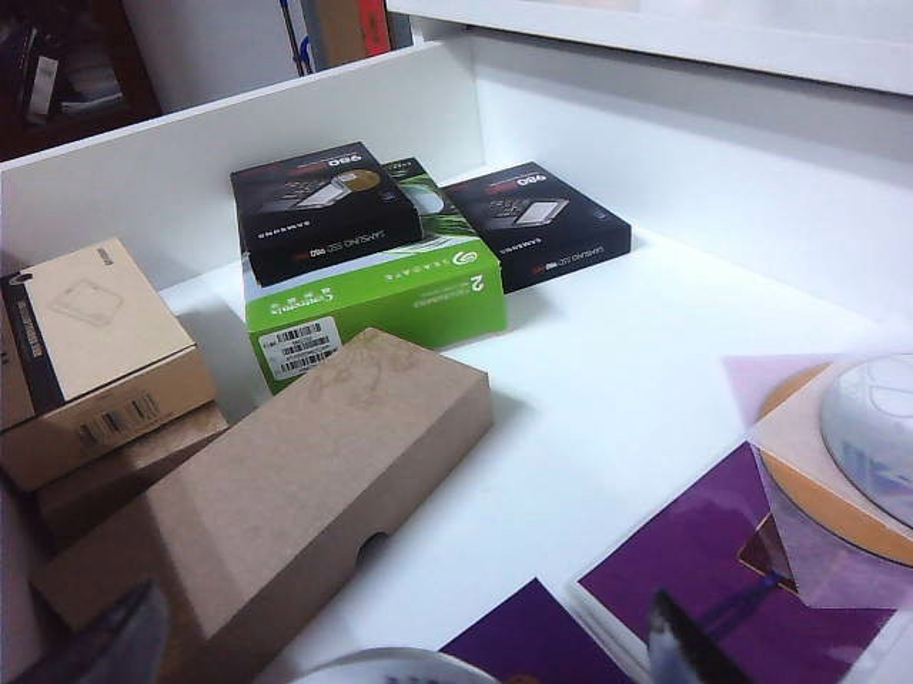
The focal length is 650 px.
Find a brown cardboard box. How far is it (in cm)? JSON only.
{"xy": [273, 513], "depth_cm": 25.5}
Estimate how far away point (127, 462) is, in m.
0.29
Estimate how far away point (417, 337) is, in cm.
37.0
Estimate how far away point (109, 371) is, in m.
0.29
